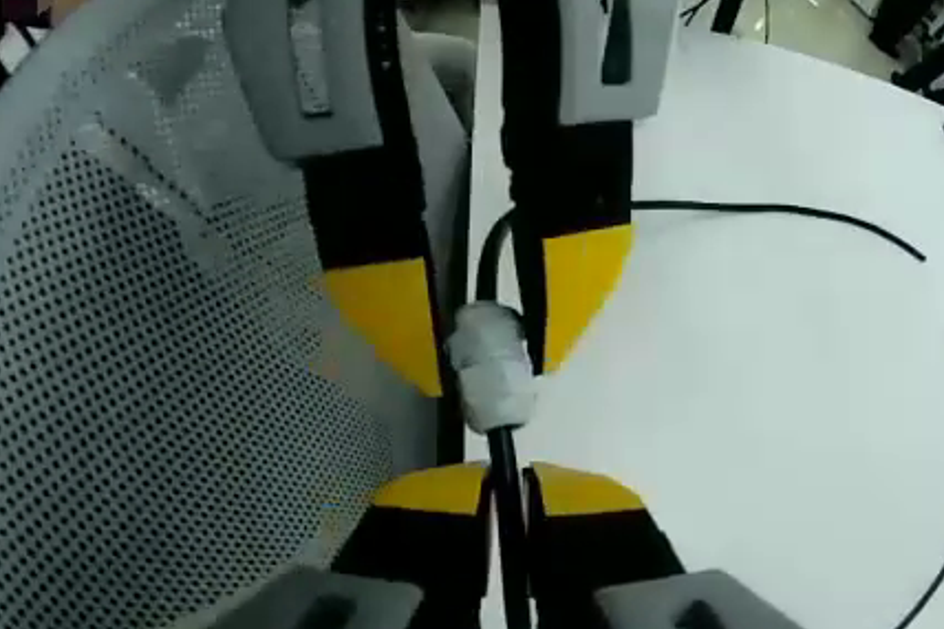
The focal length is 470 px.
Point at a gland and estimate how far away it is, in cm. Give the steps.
Position in the image: (486, 356)
Endpoints: (476, 304), (506, 426)
Size in pixels = sqrt((506 - 476)^2 + (426 - 304)^2) = 126 px
Actual size ≈ 2.8 cm
Distance = focal length * actual size / size in pixels = 470 * 2.8 / 126 = 10.4 cm
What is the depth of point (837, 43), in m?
2.27
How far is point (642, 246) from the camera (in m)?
0.31
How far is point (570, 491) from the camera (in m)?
0.09
